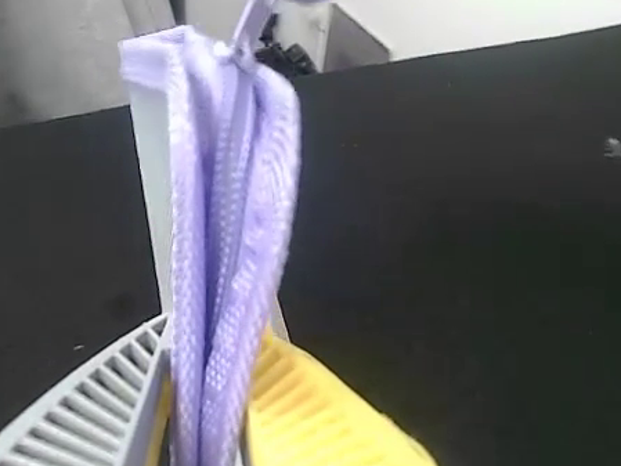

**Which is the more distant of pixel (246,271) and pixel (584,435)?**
pixel (584,435)

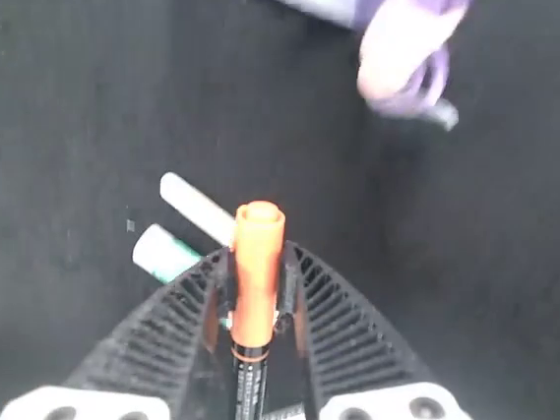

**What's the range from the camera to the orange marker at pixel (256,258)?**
approximately 12.5 centimetres

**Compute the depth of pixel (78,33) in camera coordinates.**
approximately 25.1 centimetres

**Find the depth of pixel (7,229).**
approximately 25.4 centimetres

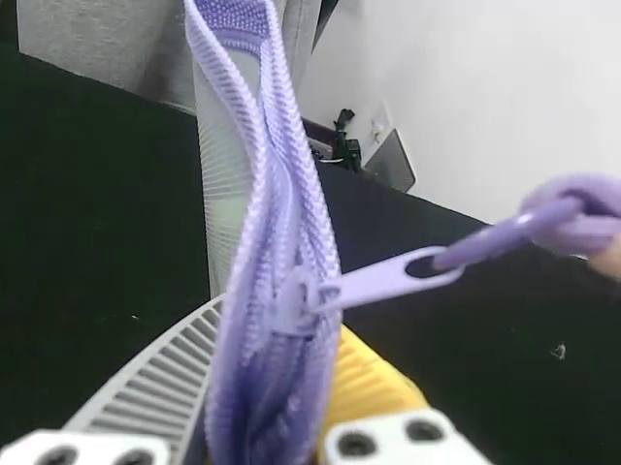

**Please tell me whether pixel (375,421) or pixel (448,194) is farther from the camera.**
pixel (448,194)

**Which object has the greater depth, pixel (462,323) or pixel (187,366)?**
pixel (462,323)

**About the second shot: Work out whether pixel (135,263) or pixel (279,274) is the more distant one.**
pixel (135,263)

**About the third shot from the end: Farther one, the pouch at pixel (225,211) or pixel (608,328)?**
pixel (608,328)

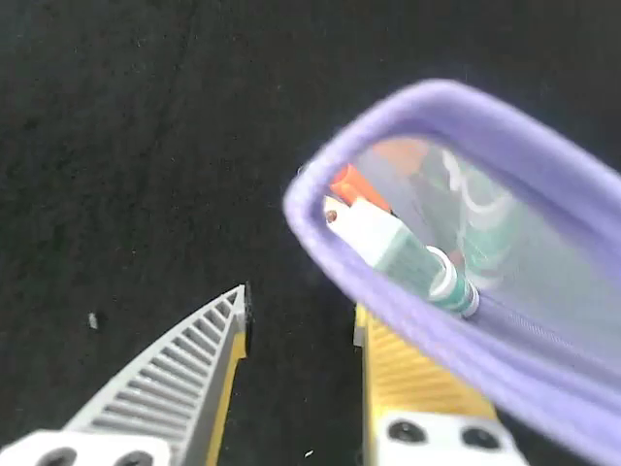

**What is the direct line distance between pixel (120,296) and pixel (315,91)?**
approximately 15.1 centimetres

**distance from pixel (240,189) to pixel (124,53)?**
approximately 10.0 centimetres

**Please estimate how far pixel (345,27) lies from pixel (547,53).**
approximately 12.8 centimetres

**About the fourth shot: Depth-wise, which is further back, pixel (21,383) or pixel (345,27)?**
pixel (345,27)

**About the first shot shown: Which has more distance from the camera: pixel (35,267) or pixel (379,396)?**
pixel (35,267)

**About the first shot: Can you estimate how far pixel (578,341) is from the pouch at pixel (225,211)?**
approximately 24.4 centimetres

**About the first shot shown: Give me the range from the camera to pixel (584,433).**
approximately 26.3 centimetres

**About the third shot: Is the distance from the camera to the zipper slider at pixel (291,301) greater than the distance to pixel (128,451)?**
yes

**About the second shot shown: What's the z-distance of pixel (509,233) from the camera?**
approximately 24.3 centimetres

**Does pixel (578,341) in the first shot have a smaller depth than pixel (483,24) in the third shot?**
yes

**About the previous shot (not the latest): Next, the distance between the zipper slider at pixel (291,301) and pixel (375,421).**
approximately 2.9 centimetres

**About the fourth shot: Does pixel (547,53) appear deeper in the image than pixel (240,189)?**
yes

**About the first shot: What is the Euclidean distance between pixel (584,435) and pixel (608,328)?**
approximately 6.5 centimetres

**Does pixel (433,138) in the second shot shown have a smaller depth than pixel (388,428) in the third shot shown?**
no

